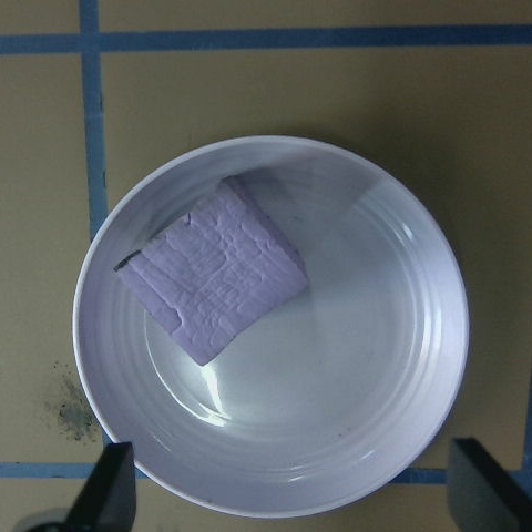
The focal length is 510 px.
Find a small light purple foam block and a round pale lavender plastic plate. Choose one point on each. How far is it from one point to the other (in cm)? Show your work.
Small light purple foam block: pixel (215, 282), depth ≈ 22.2 cm
Round pale lavender plastic plate: pixel (411, 366), depth ≈ 27.3 cm
Gap in the image plane ≈ 11.1 cm
Depth gap = 27.3 - 22.2 = 5.1 cm
Distance = √(gap in the image plane² + depth gap²) = √(11.1² + 5.1²) = 12.2 cm
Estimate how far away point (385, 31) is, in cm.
25.4
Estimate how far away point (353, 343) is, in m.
0.28
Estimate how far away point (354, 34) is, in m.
0.26
